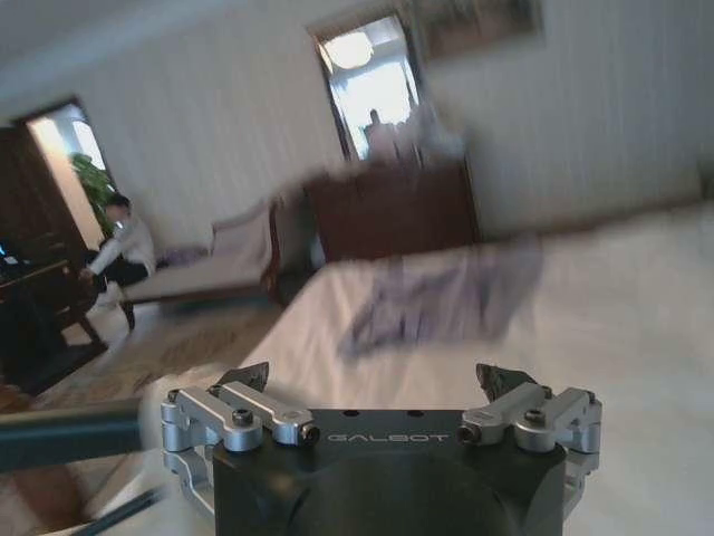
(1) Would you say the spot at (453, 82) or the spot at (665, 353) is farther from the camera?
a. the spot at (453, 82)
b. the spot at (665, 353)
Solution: a
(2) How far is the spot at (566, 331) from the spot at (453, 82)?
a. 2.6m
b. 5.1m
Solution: a
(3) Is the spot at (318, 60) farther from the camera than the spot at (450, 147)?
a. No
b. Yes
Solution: b
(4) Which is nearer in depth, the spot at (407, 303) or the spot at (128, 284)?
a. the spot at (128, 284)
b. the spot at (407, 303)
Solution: b
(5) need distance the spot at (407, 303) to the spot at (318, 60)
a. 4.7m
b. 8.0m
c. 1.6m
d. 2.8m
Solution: d
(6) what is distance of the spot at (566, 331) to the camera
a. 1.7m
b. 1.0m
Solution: b
